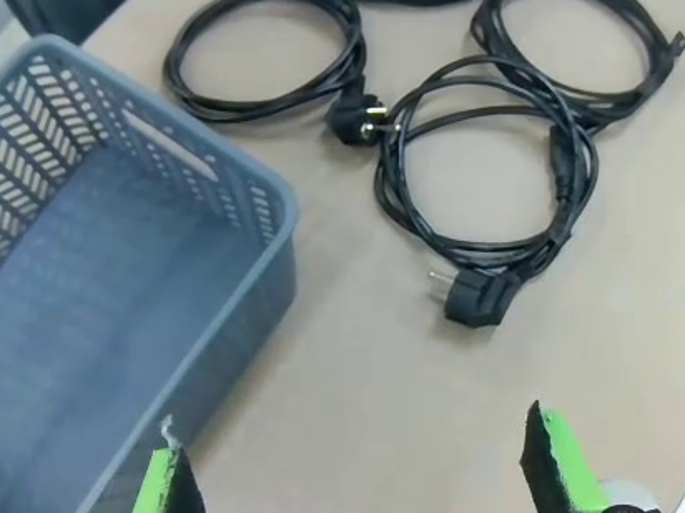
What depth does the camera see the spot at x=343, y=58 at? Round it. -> Around 44 cm.
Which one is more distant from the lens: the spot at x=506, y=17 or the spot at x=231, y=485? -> The spot at x=506, y=17.
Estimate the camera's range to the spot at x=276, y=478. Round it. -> Around 37 cm.
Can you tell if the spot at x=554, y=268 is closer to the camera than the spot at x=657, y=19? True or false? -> True.
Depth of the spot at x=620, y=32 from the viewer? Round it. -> Around 47 cm.
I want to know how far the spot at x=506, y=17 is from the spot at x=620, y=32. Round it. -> Around 11 cm.
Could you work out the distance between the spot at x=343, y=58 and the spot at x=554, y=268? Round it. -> Around 22 cm.
